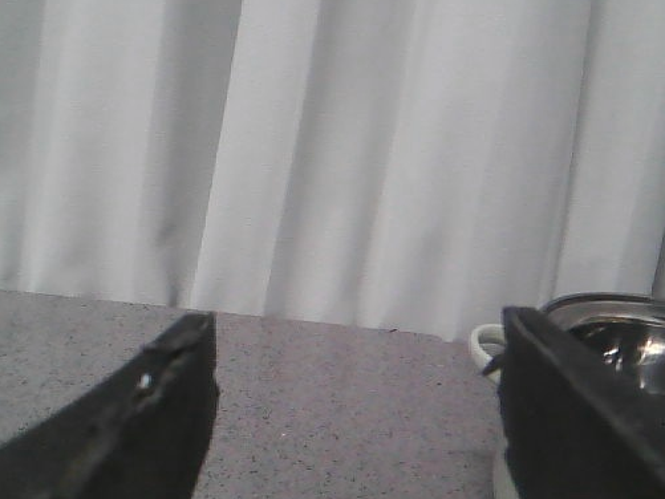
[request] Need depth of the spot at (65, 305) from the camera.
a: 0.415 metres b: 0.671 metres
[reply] b
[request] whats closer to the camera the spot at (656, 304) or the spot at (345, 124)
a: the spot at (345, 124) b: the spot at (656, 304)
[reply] b
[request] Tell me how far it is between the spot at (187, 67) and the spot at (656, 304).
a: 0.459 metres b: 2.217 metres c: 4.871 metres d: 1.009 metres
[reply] a
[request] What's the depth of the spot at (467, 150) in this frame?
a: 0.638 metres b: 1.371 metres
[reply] a
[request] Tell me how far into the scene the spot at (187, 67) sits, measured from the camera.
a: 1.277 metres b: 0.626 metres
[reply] b
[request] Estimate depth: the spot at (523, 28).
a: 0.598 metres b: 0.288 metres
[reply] a
